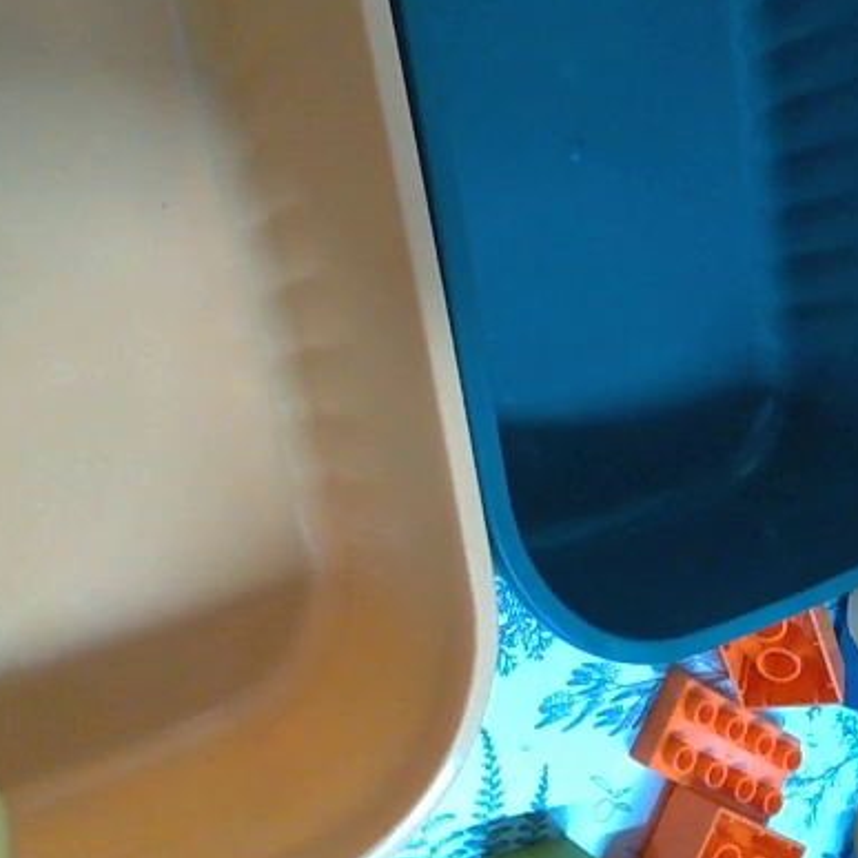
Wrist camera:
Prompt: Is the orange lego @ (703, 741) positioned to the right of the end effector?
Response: yes

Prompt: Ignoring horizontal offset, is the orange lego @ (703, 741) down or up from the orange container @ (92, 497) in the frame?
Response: down

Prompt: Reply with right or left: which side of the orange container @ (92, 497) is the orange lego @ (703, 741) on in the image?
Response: right

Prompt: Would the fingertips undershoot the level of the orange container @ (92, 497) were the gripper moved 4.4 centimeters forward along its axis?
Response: yes

